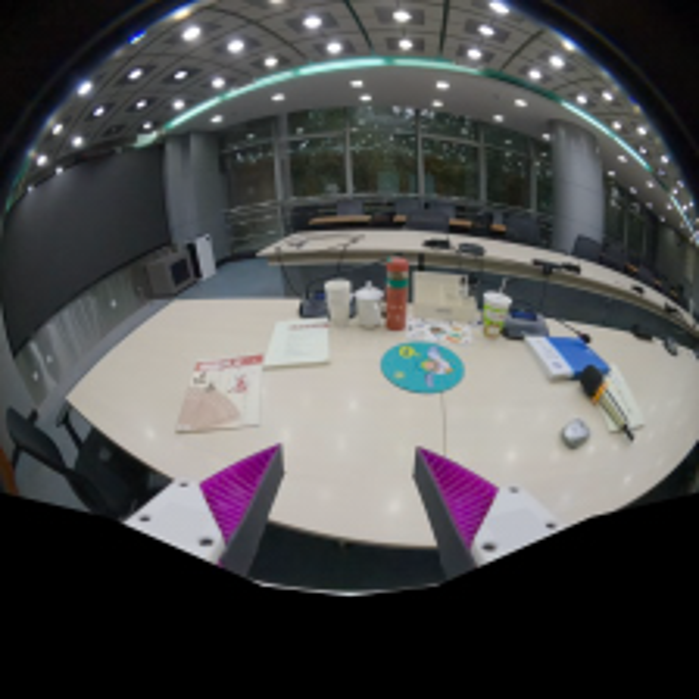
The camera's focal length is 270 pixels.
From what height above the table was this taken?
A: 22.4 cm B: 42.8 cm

B

